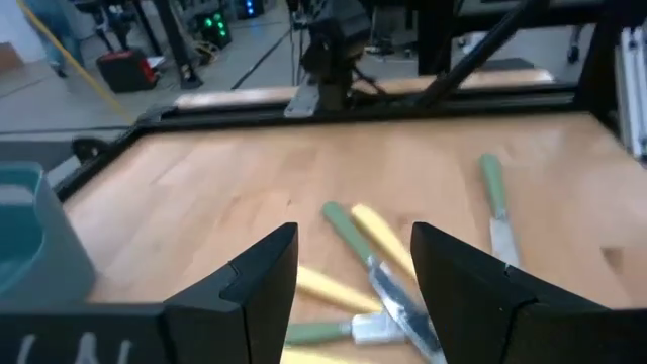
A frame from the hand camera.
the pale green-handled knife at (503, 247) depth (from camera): 0.290 metres
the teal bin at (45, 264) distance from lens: 0.265 metres
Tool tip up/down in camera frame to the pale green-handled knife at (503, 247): Down
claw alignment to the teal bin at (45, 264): 0.240 metres left, 0.096 metres down
